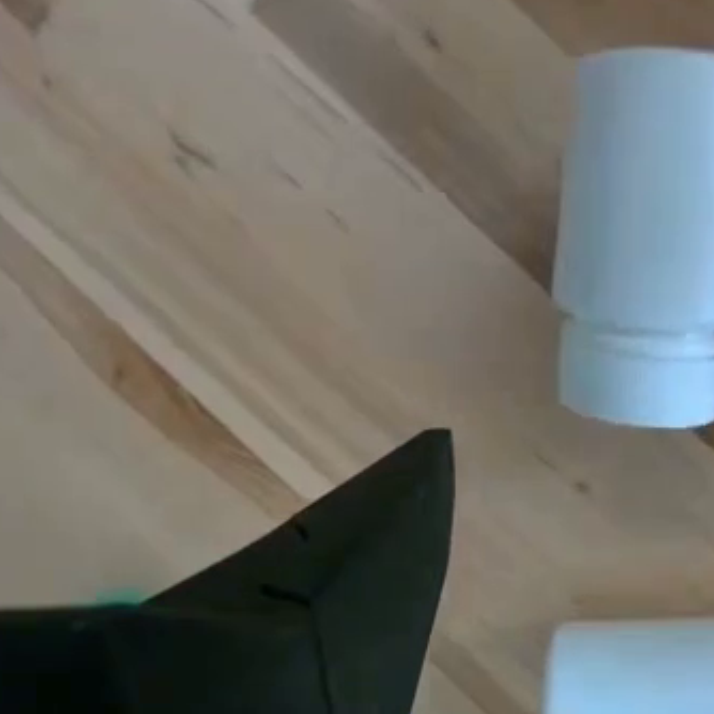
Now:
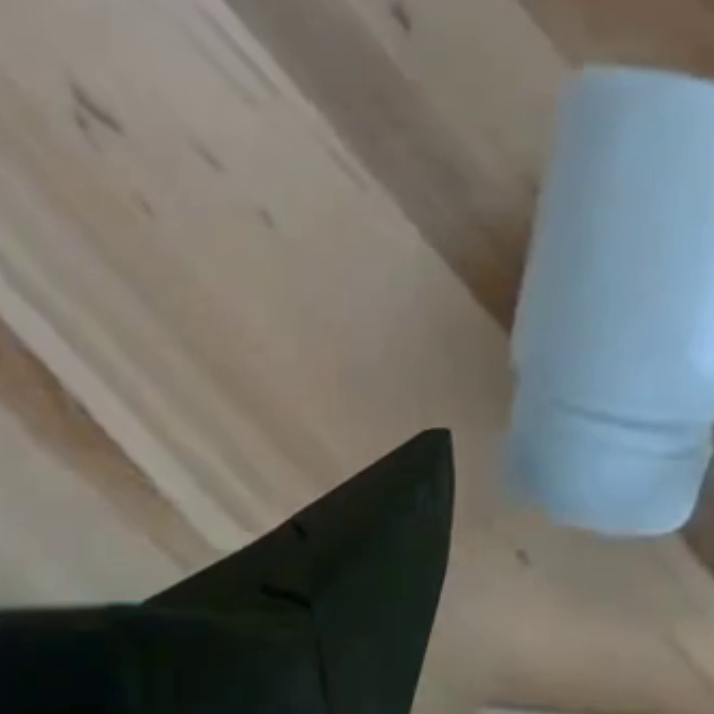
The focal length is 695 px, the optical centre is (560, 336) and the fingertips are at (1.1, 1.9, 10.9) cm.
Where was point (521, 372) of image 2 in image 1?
[565, 312]
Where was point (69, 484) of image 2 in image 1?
[186, 464]
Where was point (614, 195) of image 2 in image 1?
[625, 153]
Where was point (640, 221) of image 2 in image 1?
[647, 170]
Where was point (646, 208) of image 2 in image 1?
[651, 159]
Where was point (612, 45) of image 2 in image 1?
[607, 37]
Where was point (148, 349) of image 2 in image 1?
[247, 342]
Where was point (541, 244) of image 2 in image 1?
[568, 208]
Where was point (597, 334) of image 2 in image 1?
[624, 266]
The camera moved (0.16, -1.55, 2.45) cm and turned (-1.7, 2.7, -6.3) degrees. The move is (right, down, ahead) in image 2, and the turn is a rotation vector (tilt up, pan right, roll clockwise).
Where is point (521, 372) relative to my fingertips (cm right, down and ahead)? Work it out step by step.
In image 1: (565, 312)
Lens distortion: small
Without the rotation = (565, 312) rotated by (1.7, -2.7, 6.3) degrees = (536, 290)
Parallax in y = 290 - 372 = -82 px
Pixels from centre = 290 - 336 = -46 px
Depth = (focal length * move down - pixels from centre * move ahead) / parallax = (695 * (-1.55) - (-46) * 2.45) / (-82) = (-1077.25 - (-112.7)) / (-82) = -964.55 / (-82) = 11.8 cm
Right of the camera = (x - centre x) * depth / focal length = (521 - 560) * 11.8 / 695 = -0.7 cm
Down from the camera = (y - centre y) * depth / focal length = (372 - 336) * 11.8 / 695 = 0.6 cm
From the fingertips = (right, down, depth) - fingertips = (-0.7, 0.6, 11.8) - (1.1, 1.9, 10.9) = (-1.8, -1.3, 0.9) cm
Between the fingers? maybe
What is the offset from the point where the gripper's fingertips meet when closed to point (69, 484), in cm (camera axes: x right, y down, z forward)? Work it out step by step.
In image 1: (186, 464)
Lens distortion: small
Without the rotation = (186, 464) rotated by (1.7, -2.7, 6.3) degrees = (133, 402)
Parallax in y = 402 - 484 = -82 px
Pixels from centre = 402 - 336 = 66 px
Depth = (focal length * move down - pixels from centre * move ahead) / parallax = (695 * (-1.55) - 66 * 2.45) / (-82) = (-1077.25 - 161.7) / (-82) = -1238.95 / (-82) = 15.1 cm
Right of the camera ~ -10.8 cm
Down from the camera ~ 3.3 cm
From the fingertips = (right, down, depth) - fingertips = (-10.8, 3.3, 15.1) - (1.1, 1.9, 10.9) = (-11.9, 1.4, 4.2) cm
Between the fingers? no
